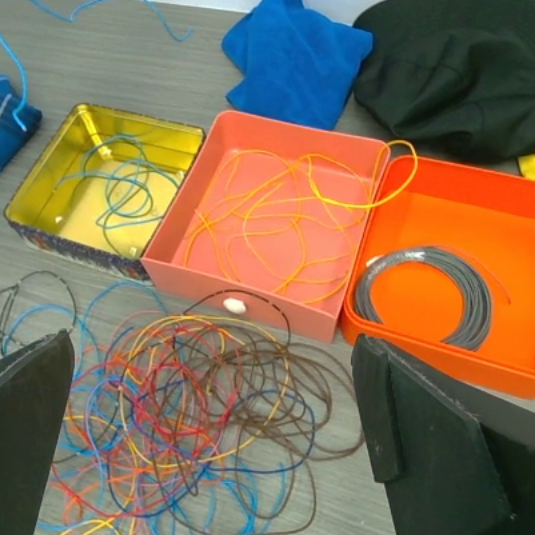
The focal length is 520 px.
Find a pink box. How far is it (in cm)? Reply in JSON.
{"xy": [244, 228], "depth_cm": 55.2}
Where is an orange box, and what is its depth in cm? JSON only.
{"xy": [527, 232], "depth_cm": 50.4}
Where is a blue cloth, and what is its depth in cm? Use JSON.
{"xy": [298, 59], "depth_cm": 59.6}
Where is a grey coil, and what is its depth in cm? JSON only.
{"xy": [470, 332], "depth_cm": 46.0}
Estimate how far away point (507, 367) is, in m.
0.402
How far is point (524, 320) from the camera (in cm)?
46.7
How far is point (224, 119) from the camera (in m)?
0.555
